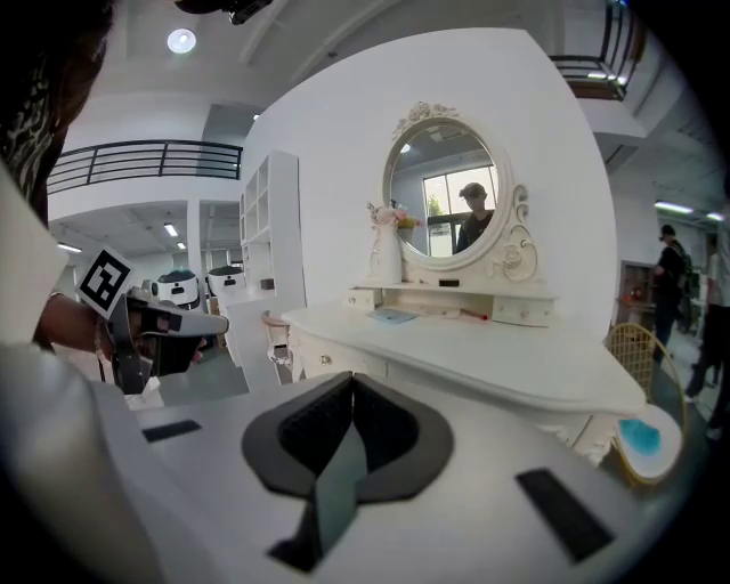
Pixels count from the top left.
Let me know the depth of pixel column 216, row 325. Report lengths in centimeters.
17.4 centimeters

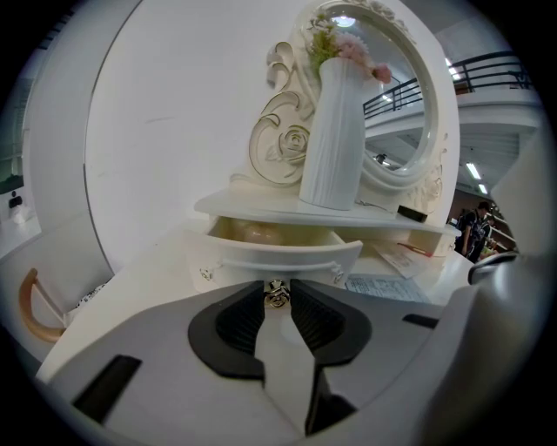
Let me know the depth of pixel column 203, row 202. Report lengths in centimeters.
13.8 centimeters

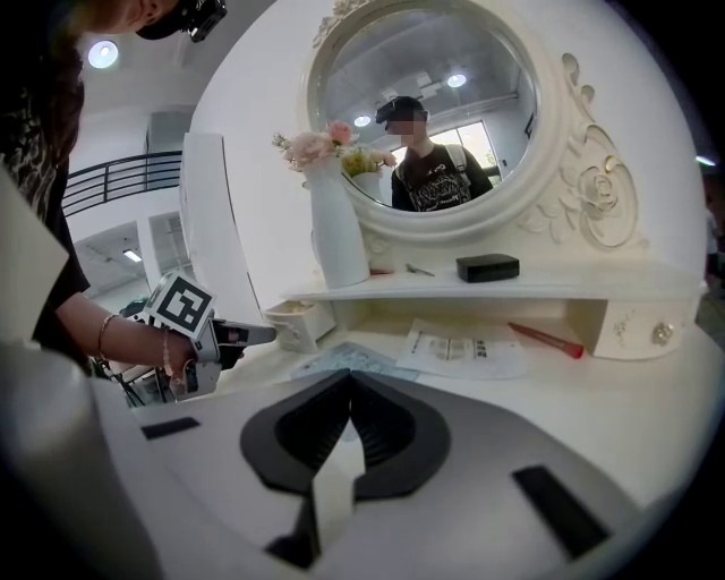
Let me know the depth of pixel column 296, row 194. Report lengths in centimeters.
42.6 centimeters

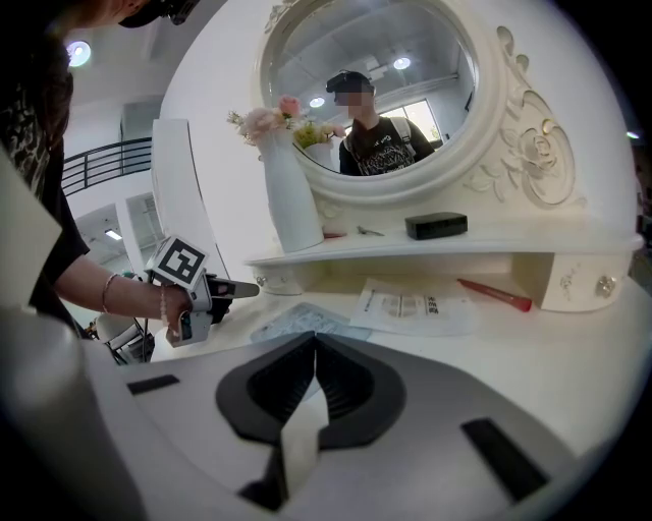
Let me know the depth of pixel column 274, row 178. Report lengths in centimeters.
26.0 centimeters

